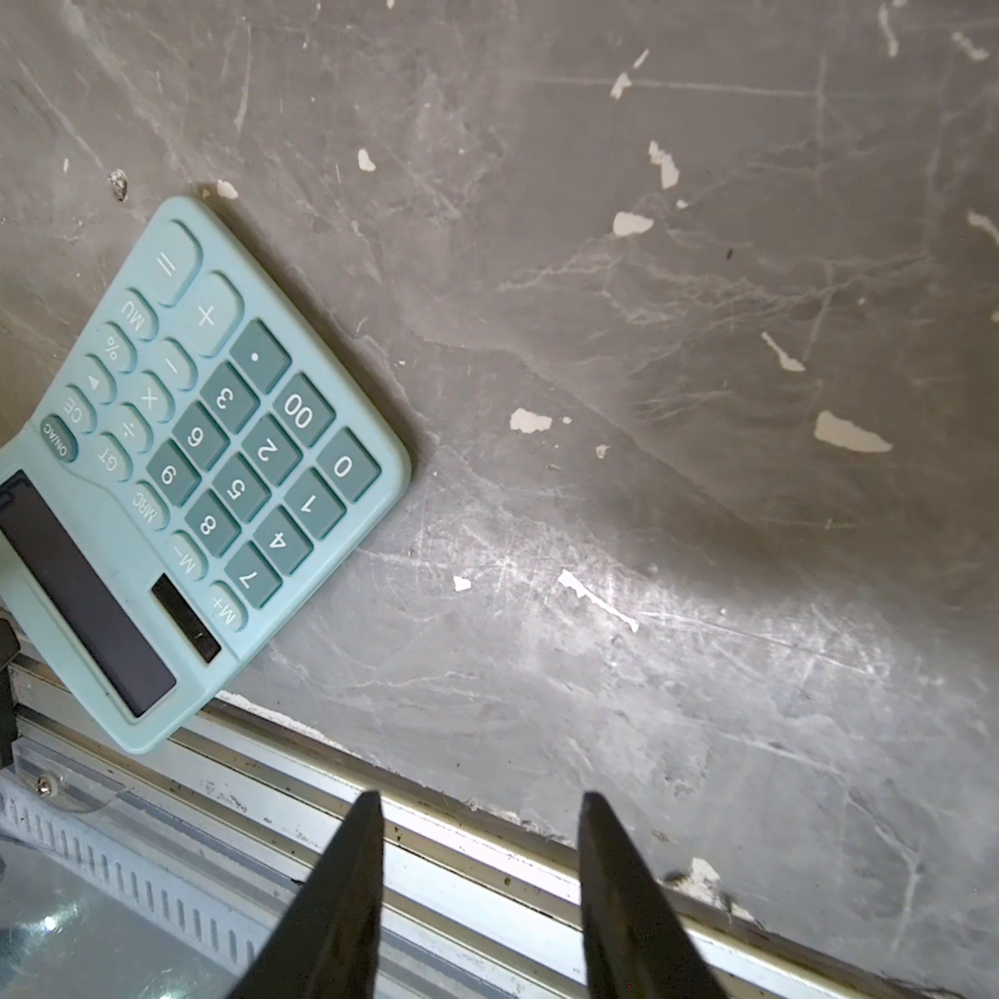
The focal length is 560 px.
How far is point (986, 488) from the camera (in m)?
0.129
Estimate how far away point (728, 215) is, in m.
0.138
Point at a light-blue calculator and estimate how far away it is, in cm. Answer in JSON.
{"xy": [201, 469], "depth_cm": 19.1}
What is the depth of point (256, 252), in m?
0.191
